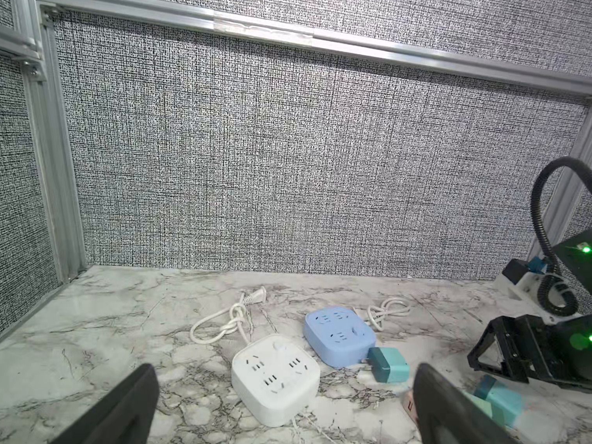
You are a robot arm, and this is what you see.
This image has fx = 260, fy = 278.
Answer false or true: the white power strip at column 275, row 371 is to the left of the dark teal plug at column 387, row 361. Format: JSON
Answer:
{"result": "true"}
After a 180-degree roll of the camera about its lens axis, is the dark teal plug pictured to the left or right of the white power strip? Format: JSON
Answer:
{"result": "left"}
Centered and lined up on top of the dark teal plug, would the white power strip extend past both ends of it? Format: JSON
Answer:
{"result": "yes"}
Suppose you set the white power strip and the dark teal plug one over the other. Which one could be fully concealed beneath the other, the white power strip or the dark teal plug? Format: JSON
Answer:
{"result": "the dark teal plug"}
